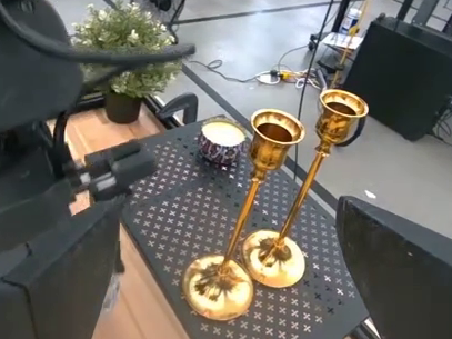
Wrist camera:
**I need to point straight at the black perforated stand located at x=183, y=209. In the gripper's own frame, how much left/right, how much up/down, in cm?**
It's 2.6 centimetres to the left and 15.0 centimetres down.

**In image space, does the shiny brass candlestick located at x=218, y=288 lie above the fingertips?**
No.

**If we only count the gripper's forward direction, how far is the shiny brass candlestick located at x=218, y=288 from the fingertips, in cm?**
16.4 centimetres more.

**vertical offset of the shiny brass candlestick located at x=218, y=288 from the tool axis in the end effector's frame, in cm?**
Shift 17.5 centimetres down.

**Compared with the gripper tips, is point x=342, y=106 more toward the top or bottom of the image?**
Point x=342, y=106 is closer to the top edge than the gripper tips.

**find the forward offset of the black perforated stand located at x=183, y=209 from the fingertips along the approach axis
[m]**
Roughly 0.261 metres ahead of the tips.

